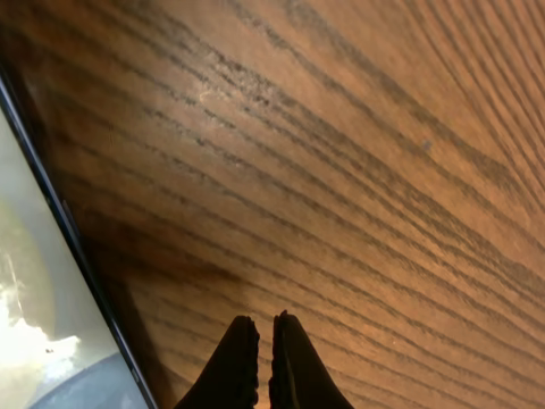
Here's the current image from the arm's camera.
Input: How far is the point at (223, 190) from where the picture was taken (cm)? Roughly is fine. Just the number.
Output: 10
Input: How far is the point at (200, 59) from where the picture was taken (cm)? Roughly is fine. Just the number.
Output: 9
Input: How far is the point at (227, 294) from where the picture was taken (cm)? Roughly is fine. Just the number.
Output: 11
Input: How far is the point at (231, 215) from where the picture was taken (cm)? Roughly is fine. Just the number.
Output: 10
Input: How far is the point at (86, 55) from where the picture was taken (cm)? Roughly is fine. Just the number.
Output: 8
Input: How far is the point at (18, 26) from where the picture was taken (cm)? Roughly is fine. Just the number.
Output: 7
